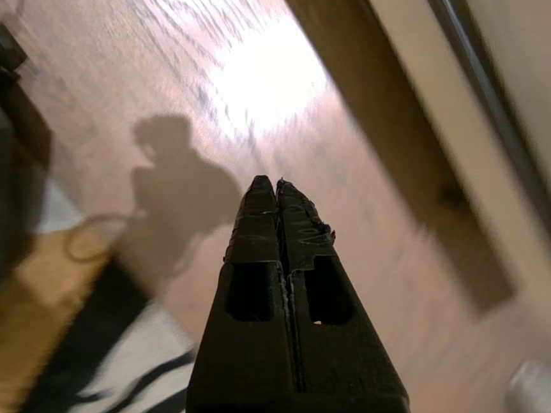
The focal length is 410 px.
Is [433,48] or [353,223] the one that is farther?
[353,223]

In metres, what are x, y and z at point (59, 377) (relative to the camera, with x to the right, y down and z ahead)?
(-0.339, 0.269, 0.607)

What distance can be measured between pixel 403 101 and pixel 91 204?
1.502 ft

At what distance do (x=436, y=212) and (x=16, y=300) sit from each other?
0.637 metres

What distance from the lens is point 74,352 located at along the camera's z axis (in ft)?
1.979

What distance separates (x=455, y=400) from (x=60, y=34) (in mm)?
830

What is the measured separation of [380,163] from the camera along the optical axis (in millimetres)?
601

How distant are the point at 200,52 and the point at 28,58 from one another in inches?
8.98

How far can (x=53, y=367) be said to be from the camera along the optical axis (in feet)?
1.979

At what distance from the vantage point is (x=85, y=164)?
0.552m

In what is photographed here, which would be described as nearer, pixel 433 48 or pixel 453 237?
pixel 433 48

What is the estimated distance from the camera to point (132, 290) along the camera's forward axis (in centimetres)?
59.8

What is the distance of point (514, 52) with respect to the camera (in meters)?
0.280

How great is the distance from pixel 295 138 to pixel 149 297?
1.045ft

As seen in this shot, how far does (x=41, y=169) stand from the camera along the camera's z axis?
21.44 inches

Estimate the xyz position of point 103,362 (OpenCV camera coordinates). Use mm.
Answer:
(-268, 244, 614)

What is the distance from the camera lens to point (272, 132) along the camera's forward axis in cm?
57.3

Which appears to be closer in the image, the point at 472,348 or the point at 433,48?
the point at 433,48

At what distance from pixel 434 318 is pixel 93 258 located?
53.5 cm

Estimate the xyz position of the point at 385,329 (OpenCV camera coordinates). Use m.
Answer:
(0.174, 0.195, 0.668)

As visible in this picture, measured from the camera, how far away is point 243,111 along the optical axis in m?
0.562
